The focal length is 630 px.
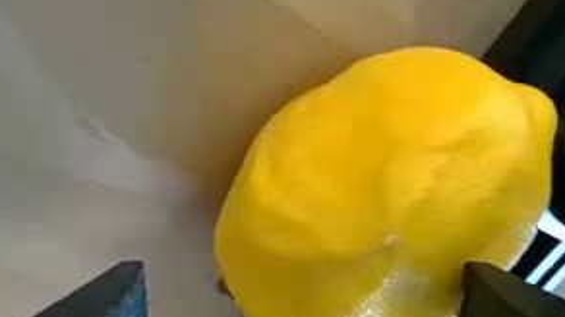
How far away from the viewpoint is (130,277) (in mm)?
94

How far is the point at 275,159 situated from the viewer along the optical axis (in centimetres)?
10.8

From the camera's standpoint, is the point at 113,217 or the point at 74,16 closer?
the point at 74,16

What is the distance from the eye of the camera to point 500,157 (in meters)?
0.106

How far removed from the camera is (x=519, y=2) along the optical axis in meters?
0.140

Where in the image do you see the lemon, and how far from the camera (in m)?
(393, 198), 0.100 m

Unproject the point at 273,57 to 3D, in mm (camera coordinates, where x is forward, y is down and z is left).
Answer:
(121, -19, 2)

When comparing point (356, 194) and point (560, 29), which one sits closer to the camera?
point (356, 194)

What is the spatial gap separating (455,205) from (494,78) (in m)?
0.024

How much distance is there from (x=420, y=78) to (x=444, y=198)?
2.1 centimetres

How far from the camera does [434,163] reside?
10.2 centimetres

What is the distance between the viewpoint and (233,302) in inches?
6.26

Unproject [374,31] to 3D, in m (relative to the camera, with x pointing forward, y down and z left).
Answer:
(0.128, -0.025, -0.018)

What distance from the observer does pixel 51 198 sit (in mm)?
118

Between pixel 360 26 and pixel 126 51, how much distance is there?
0.152 feet

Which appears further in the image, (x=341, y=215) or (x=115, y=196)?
(x=115, y=196)

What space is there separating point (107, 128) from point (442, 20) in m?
0.072

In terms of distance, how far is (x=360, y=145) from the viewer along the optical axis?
0.105m
